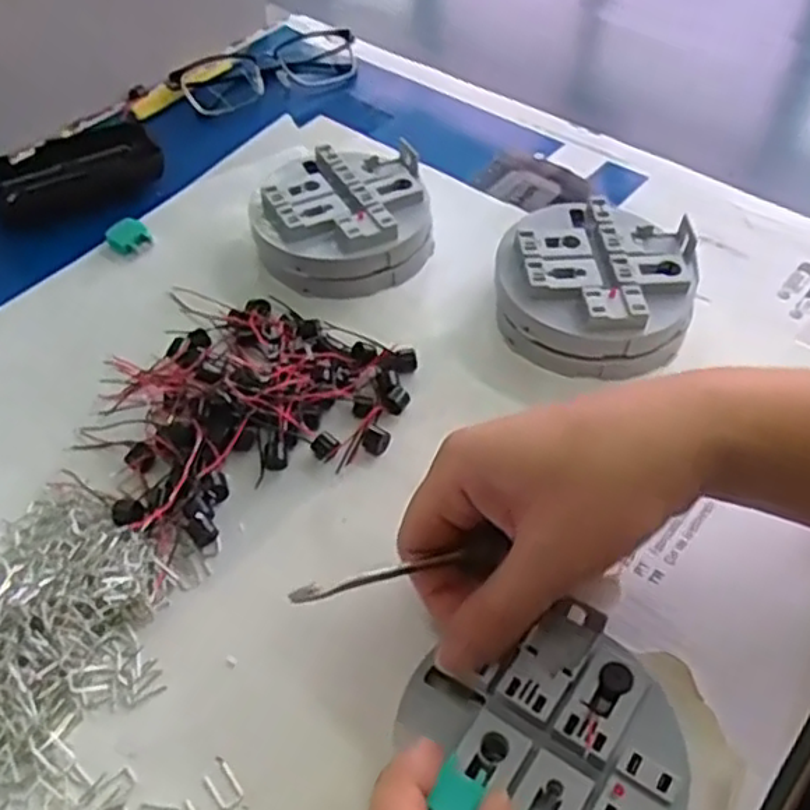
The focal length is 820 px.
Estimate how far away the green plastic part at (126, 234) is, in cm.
49.7
